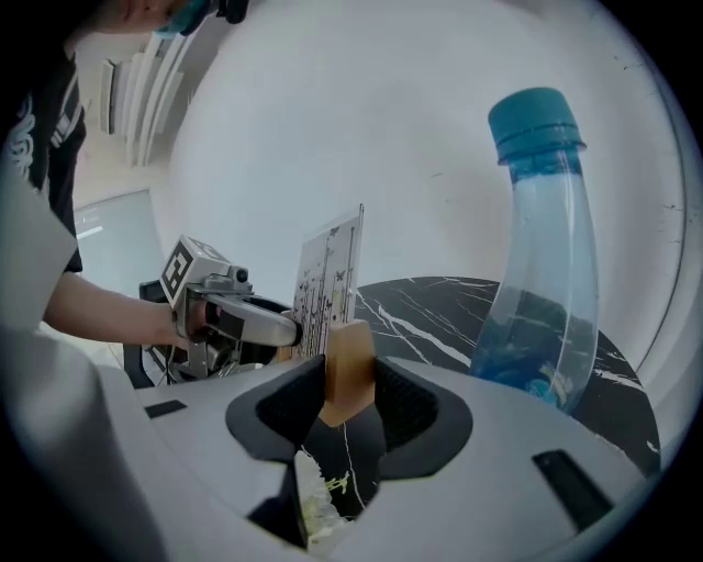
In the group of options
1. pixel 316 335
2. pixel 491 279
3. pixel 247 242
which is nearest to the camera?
pixel 316 335

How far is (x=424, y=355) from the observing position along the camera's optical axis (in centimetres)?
22.4

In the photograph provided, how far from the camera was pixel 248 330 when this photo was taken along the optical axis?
0.13m

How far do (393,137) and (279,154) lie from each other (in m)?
0.45

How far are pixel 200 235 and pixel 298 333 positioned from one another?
4.391 ft

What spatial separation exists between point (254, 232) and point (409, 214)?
731 mm

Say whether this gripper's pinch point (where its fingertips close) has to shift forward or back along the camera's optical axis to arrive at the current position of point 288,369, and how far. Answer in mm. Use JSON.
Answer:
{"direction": "back", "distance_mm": 26}

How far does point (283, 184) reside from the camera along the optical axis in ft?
1.91

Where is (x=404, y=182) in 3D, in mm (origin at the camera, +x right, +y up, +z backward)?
(150, 269, -419)

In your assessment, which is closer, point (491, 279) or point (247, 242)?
point (491, 279)

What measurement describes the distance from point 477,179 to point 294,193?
59.7 centimetres

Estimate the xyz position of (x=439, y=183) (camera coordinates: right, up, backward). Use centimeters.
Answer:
(23.6, 25.1, -37.7)

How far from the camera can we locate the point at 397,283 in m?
0.51

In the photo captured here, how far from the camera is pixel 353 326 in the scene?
0.347 feet

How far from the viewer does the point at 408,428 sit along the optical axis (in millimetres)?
68

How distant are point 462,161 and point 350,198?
1.115 feet

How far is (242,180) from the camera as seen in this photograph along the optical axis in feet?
2.21

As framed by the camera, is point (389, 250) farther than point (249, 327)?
Yes

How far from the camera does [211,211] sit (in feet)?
2.89

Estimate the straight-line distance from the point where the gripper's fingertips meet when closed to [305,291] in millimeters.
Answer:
64

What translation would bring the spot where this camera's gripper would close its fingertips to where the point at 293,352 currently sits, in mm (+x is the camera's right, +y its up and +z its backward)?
(-47, -17, -37)

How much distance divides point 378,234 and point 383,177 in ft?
0.57

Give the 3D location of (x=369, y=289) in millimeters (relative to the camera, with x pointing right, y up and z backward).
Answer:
(61, -38, -550)

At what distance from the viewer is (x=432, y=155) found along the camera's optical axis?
35.5 centimetres

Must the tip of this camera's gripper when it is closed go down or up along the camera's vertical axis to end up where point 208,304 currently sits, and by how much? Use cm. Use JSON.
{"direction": "up", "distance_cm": 2.6}

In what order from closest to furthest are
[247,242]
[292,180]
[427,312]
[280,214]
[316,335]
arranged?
[316,335]
[427,312]
[292,180]
[280,214]
[247,242]

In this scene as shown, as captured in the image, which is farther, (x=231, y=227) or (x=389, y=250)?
(x=231, y=227)
